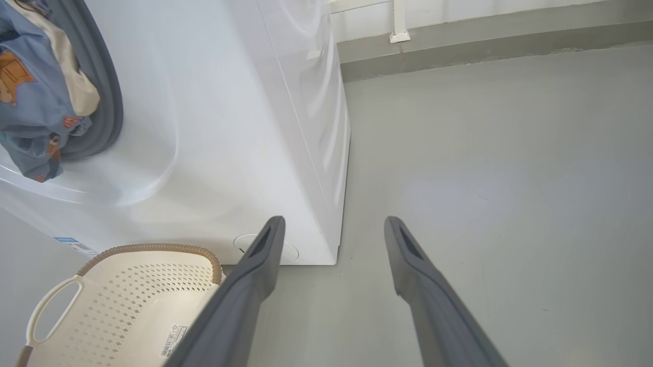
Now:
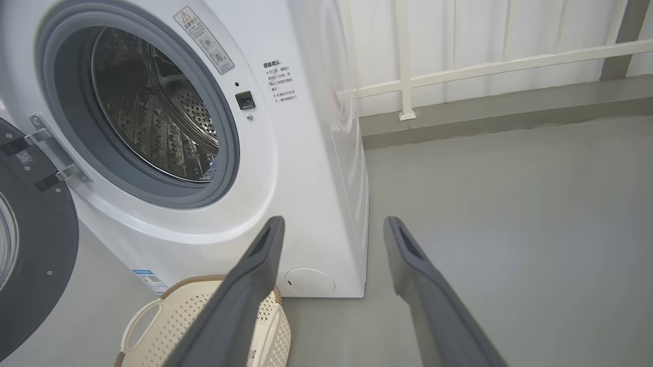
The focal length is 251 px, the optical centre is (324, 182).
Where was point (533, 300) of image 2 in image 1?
[544, 266]
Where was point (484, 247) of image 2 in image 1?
[486, 199]
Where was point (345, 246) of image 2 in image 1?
[305, 209]
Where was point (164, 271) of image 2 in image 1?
[90, 239]
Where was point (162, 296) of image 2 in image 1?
[80, 272]
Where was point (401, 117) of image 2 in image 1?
[392, 39]
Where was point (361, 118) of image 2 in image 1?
[341, 42]
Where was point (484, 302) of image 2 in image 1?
[483, 268]
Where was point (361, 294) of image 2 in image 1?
[332, 261]
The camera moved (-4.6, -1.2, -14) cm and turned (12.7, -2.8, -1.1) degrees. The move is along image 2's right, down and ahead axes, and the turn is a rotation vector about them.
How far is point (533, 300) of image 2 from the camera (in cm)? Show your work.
In image 1: (544, 266)
Lens distortion: too large to triangulate
Depth ≈ 45.1 cm
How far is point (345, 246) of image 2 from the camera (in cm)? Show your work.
In image 1: (305, 209)
Lens distortion: small
With the camera's turn undone = (305, 209) rotated by (-12.7, 2.8, 1.1) degrees = (316, 267)
Parallax in x = 316 − 345 = -29 px
Pixels from centre = 316 − 324 = -8 px
Depth = (focal length × move right − pixels from centre × move ahead) / parallax = (251 × (-4.6) − (-8) × (-14)) / (-29) = (-1154.6 − 112) / (-29) = -1266.6 / (-29) = 43.7 cm
